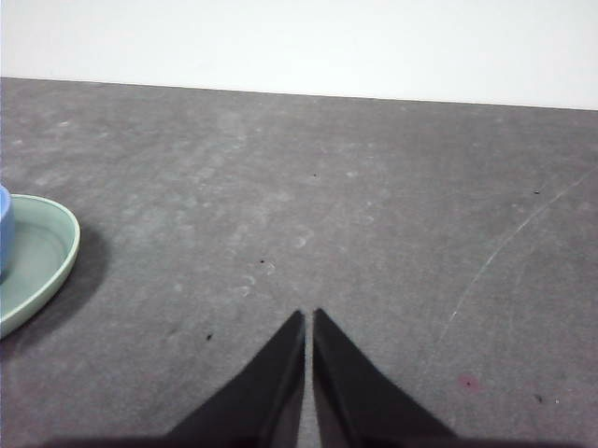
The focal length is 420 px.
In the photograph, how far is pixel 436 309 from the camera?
29.5 cm

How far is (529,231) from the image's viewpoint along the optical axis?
1.240 ft

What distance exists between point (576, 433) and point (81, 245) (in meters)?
0.367

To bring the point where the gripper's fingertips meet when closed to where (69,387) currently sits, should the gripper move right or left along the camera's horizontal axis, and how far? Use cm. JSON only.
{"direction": "left", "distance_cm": 13.5}

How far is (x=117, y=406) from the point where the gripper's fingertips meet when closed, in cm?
16.5

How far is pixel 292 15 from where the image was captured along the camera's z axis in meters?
0.650

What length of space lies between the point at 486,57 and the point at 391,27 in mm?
150

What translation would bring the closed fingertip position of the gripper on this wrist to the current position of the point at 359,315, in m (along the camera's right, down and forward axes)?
(0.035, 0.034, 0.167)

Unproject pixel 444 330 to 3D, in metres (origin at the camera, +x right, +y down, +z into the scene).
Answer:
(0.091, 0.071, 0.279)

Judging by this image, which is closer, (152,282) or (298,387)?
(298,387)

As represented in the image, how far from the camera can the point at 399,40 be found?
645 millimetres

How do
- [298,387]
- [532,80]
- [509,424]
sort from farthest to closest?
[532,80]
[509,424]
[298,387]

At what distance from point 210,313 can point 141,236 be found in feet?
0.394

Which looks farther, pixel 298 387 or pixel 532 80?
pixel 532 80

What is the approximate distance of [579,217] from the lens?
397mm

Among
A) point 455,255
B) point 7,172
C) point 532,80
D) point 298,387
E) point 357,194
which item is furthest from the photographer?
point 532,80

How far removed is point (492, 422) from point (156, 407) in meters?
0.181

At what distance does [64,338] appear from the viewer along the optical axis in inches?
10.65

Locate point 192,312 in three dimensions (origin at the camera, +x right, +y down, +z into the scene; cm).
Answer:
(-7.9, 6.2, 29.0)

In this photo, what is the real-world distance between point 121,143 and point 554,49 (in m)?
0.621

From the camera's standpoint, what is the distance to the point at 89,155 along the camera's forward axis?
1.663 feet

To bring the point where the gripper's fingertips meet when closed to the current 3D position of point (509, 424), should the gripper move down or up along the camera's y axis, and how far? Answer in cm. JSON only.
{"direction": "down", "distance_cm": 7.8}

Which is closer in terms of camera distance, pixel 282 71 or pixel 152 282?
pixel 152 282

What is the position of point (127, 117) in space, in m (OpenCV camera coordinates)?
(-0.261, -0.155, 0.618)

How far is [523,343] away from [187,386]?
209 mm

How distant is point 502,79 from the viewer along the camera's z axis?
2.134 feet

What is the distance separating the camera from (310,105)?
2.183ft
